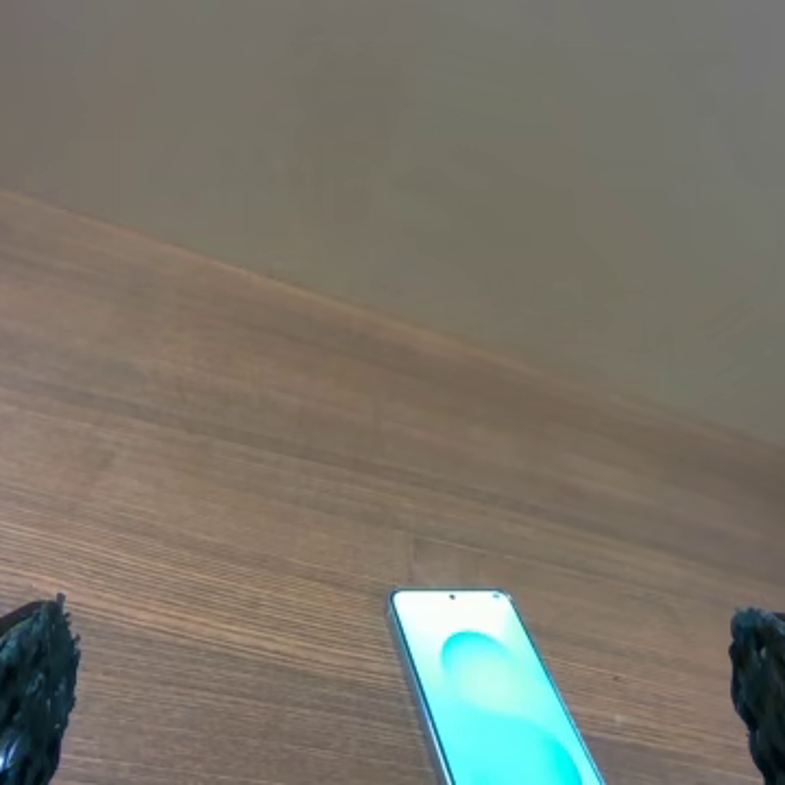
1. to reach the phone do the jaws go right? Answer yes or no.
Yes.
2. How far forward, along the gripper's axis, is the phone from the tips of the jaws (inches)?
5.5 inches.
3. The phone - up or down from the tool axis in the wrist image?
Down.
